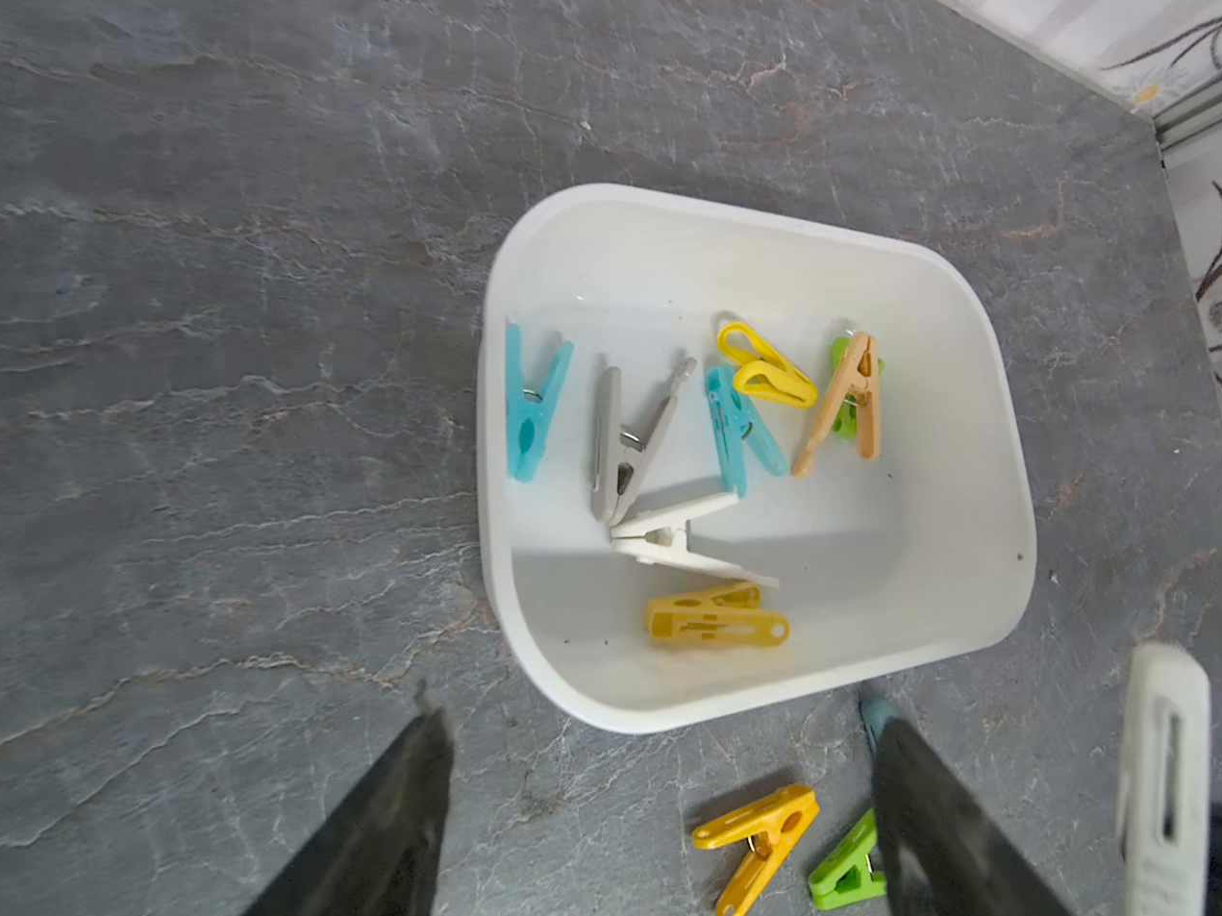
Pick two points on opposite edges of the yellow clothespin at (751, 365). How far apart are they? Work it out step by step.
Actual span ≈ 5.0 cm
Opposite edges: (717, 335), (799, 407)
Span in the image = √((799 - 717)² + (407 - 335)²) = 109 px
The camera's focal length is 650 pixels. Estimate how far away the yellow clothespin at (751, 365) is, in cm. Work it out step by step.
Depth = focal length · actual span / span in the image = 650 · 5.0 / 109 = 29.8 cm
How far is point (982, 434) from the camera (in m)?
0.30
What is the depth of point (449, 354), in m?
0.25
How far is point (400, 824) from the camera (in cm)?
8.3
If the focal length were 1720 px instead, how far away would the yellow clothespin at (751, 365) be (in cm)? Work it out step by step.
Depth = focal length · actual span / span in the image = 1720 · 5.0 / 109 = 78.9 cm
